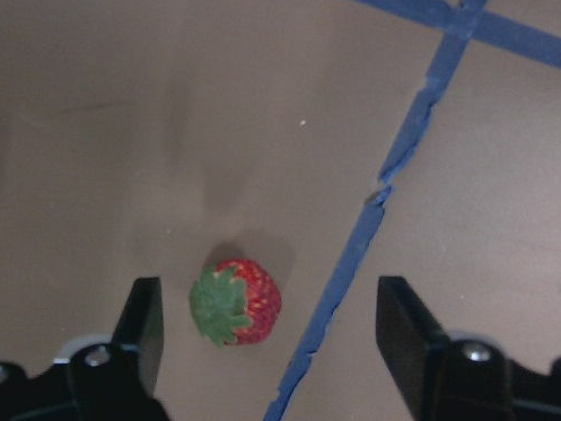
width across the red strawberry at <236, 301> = 33mm
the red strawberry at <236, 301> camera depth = 187mm
